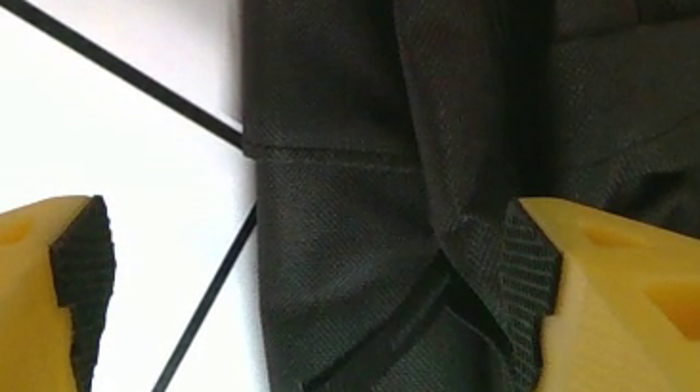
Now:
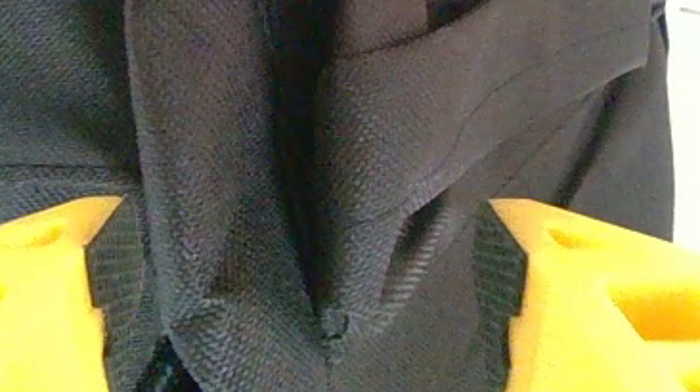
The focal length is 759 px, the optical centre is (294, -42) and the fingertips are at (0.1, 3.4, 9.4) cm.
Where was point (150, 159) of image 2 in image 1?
[418, 116]
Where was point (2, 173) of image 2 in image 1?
[315, 154]
